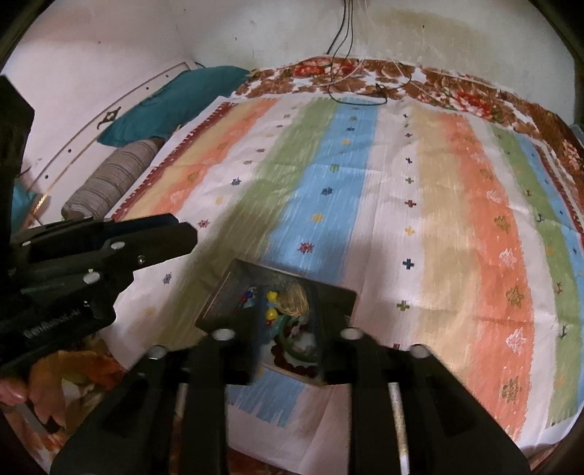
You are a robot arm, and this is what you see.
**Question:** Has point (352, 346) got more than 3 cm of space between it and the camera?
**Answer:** Yes

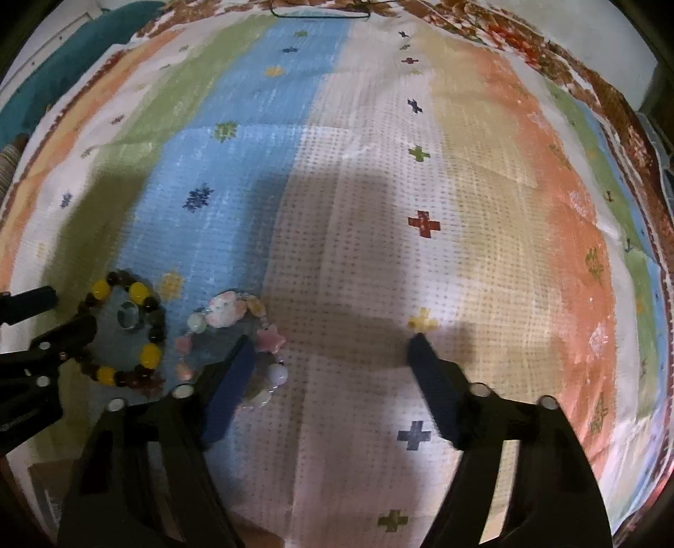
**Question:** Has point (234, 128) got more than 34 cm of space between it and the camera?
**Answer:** No

